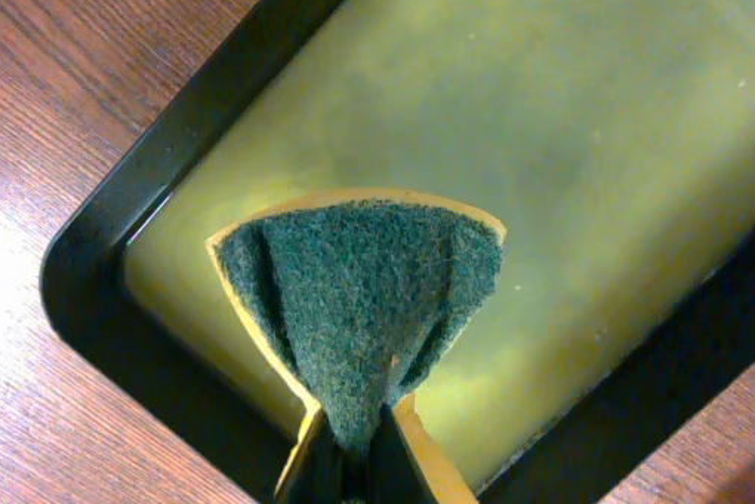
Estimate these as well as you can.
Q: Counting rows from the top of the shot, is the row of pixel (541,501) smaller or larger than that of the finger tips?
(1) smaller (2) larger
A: 2
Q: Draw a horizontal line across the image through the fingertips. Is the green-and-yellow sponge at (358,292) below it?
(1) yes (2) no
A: 2
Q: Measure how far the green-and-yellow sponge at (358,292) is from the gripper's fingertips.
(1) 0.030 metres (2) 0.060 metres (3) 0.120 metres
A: 1
